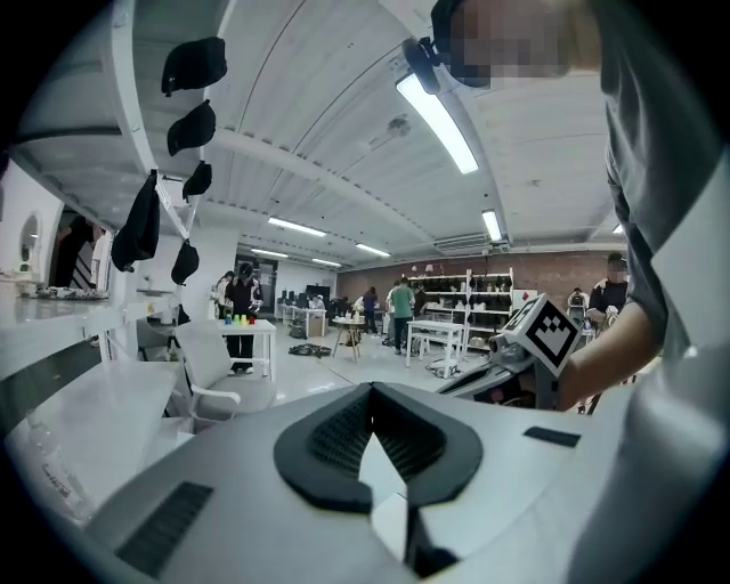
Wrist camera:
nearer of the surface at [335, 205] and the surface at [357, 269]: The surface at [335, 205].
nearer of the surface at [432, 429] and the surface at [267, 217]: The surface at [432, 429].
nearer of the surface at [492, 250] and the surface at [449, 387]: The surface at [449, 387].
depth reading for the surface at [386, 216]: 2.99 m.
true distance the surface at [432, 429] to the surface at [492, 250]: 4.77 m.
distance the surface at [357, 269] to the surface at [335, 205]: 2.13 m.
